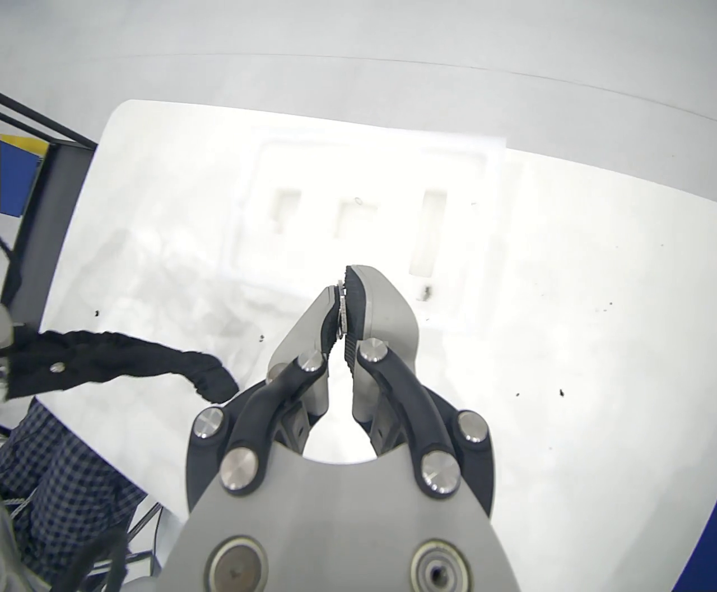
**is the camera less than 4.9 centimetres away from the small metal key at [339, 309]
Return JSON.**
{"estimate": false}

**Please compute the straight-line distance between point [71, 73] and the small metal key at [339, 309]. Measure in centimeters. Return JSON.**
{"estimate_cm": 282.0}

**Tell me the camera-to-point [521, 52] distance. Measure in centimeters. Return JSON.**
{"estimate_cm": 87.4}

